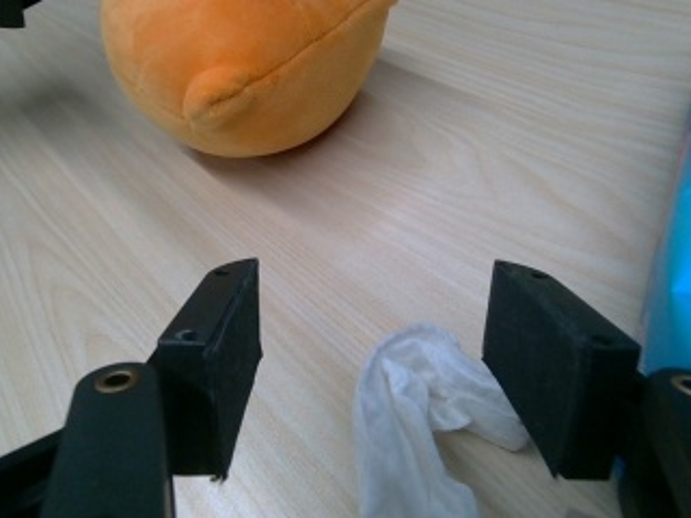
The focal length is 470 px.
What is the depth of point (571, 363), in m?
0.07
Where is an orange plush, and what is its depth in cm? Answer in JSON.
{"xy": [240, 70], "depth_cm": 18.0}
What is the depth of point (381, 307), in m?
0.18
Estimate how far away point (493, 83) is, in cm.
25.0
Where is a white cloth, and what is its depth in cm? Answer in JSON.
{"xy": [428, 391], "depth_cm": 13.8}
